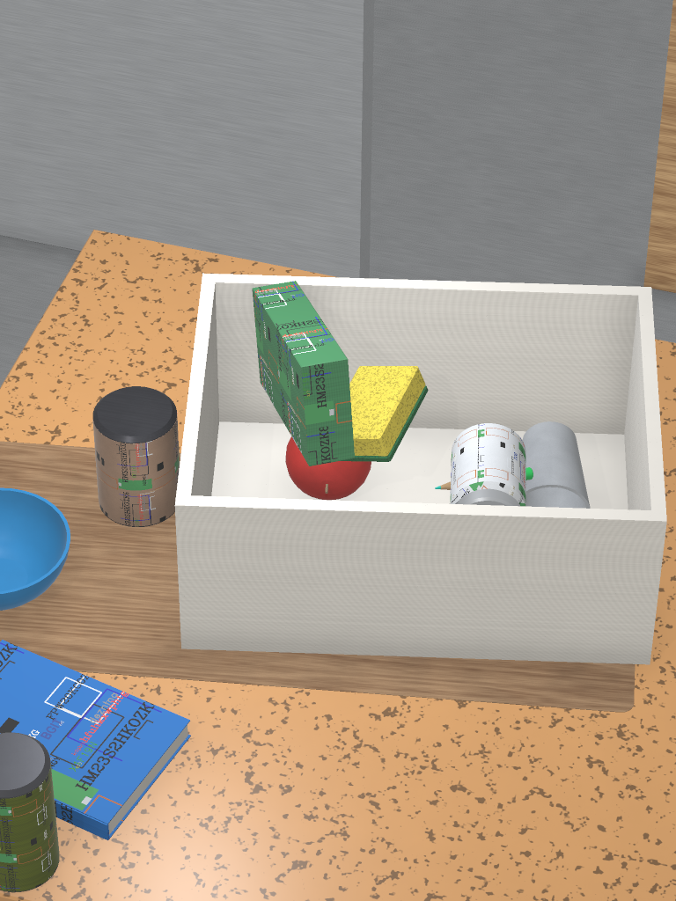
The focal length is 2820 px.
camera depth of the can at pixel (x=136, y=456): 2.5 m
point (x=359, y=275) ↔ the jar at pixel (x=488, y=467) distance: 1.4 m
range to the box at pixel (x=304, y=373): 2.4 m
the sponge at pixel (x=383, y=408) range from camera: 2.5 m
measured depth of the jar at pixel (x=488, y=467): 2.4 m
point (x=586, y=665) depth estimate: 2.4 m
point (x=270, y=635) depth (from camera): 2.4 m
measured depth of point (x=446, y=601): 2.4 m
